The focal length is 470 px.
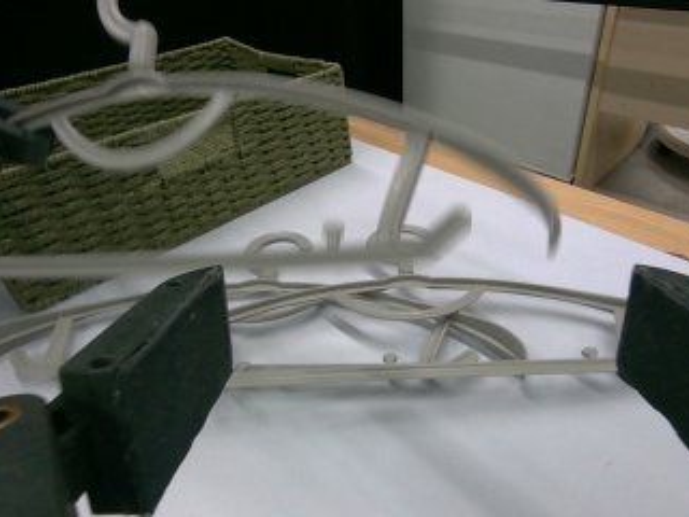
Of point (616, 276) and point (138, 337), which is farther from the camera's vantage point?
point (616, 276)

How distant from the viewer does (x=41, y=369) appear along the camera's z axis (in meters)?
0.364

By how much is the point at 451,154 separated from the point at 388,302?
316 mm

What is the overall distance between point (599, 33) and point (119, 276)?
4.526 feet

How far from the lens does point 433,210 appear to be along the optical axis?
19.28 inches

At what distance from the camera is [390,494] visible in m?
0.262

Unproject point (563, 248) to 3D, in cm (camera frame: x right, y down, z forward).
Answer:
(20.1, -0.9, 41.4)

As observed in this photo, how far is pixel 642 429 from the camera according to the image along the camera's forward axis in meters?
0.270

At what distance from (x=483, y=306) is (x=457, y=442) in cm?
12.3

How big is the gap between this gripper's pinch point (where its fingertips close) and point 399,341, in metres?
0.248

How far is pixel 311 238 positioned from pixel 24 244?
0.786 ft

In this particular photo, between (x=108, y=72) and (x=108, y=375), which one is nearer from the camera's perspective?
(x=108, y=375)

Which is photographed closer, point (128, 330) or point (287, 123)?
point (128, 330)

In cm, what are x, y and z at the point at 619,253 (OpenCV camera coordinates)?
(24.5, -0.5, 39.8)

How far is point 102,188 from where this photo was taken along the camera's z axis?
1.387 ft

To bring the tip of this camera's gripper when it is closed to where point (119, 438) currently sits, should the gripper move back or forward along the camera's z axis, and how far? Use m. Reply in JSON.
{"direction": "back", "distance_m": 0.045}

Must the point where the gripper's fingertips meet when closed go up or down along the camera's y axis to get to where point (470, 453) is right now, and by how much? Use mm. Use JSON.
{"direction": "down", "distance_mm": 110}

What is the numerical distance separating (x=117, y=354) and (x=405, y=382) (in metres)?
0.274

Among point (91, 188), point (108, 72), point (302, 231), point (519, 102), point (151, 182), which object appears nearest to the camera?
point (91, 188)

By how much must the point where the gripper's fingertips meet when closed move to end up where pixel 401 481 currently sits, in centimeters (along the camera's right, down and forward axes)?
(1.5, 12.2, 15.6)

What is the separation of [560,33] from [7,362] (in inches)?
58.22

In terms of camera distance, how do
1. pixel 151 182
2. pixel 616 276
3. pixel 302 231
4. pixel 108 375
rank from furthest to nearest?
pixel 302 231 > pixel 151 182 > pixel 616 276 > pixel 108 375

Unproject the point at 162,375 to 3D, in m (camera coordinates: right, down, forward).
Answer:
(-0.028, 0.018, 0.075)

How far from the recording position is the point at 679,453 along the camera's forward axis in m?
0.255

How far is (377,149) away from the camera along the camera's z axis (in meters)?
0.619

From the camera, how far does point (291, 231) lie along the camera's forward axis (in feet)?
1.602

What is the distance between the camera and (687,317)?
0.230ft
